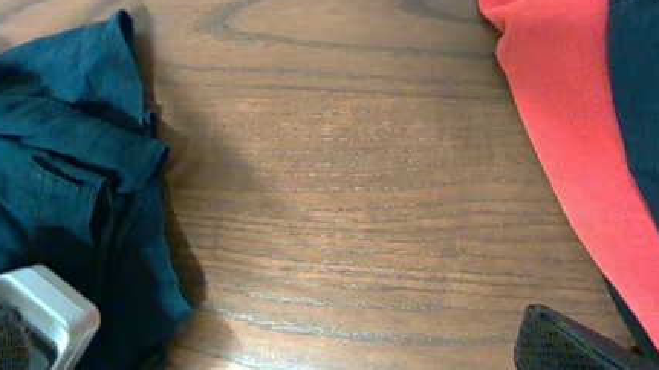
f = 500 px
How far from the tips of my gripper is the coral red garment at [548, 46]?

Around 10.0 inches.

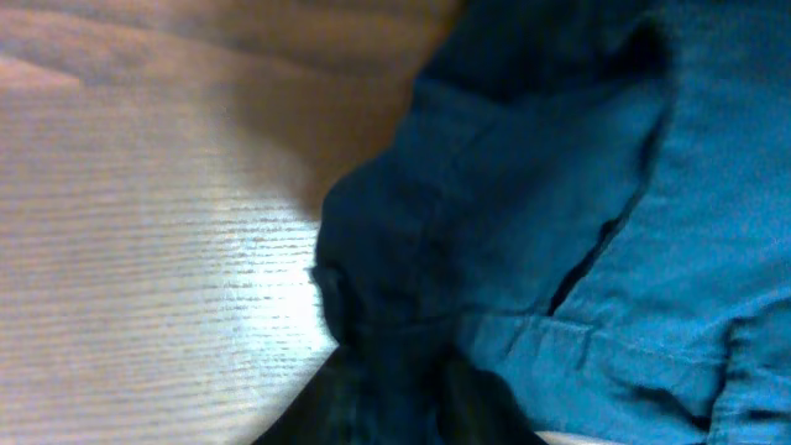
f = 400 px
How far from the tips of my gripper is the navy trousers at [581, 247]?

Around 3.9 inches.

